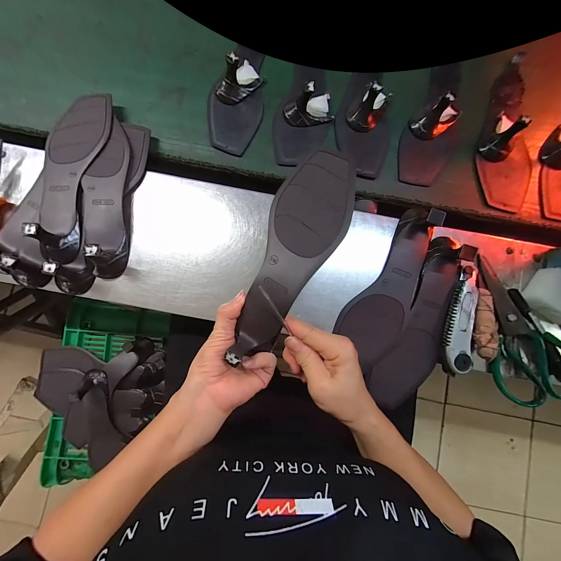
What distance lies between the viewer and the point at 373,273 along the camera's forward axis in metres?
0.368

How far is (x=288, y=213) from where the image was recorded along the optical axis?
0.272 metres

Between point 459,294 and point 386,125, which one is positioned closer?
point 459,294

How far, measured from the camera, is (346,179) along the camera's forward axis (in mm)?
266

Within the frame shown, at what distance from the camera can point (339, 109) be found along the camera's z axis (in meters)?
0.409

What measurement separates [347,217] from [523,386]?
13.77 inches

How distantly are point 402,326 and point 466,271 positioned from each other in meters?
0.122

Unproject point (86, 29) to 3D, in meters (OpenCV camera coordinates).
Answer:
(-0.313, -0.405, 0.410)

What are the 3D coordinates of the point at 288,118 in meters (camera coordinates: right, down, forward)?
(0.013, -0.256, 0.402)

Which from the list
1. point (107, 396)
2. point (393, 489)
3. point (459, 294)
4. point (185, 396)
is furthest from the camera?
point (107, 396)

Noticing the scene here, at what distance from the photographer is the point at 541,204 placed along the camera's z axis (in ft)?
1.320

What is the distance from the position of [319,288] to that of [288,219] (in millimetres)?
131

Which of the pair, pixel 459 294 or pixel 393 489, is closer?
pixel 393 489

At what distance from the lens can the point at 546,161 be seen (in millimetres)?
419

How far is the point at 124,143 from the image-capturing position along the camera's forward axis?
1.211 ft

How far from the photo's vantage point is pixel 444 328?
1.161 feet

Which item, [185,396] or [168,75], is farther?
[168,75]

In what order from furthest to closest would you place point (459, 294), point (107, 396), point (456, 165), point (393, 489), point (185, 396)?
point (107, 396) > point (456, 165) > point (459, 294) > point (185, 396) > point (393, 489)

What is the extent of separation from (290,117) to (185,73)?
0.621 ft

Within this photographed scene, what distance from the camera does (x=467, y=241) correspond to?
37.5cm

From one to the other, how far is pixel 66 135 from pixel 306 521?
0.532m

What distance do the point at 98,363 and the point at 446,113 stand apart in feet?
2.599

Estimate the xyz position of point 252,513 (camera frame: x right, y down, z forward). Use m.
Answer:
(-0.019, 0.161, 0.175)
